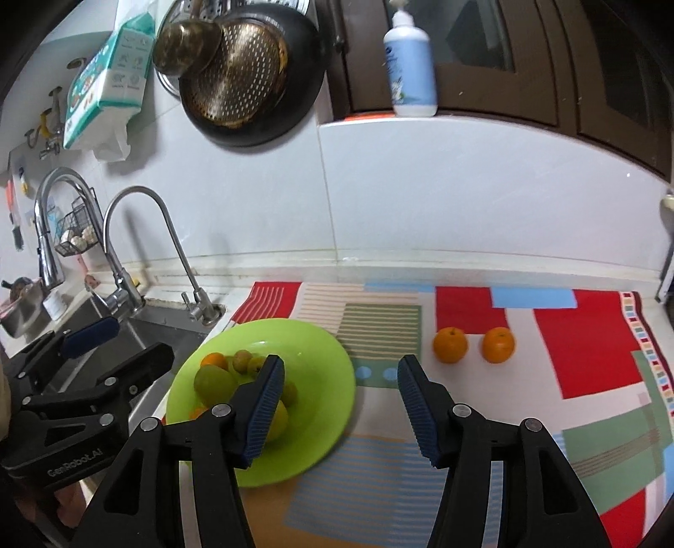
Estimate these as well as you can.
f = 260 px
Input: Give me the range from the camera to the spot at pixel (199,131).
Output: 31.3 centimetres
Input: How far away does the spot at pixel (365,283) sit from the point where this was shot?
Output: 39.5 centimetres
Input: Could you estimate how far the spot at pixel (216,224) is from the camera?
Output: 41.5 centimetres
